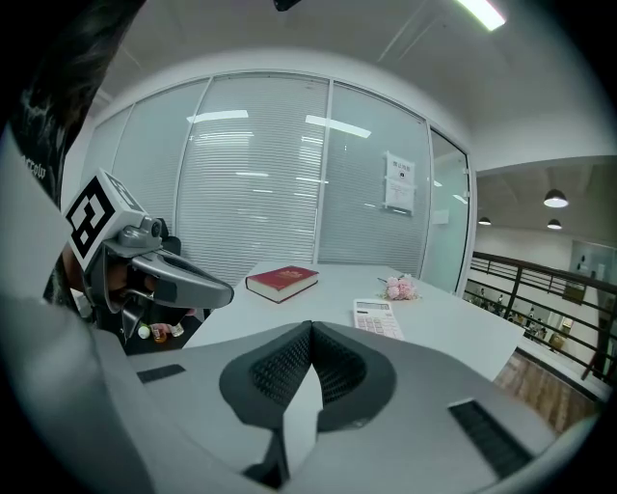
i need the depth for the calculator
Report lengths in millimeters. Approx. 370 mm.
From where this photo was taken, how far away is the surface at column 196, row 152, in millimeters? Approx. 848 mm.
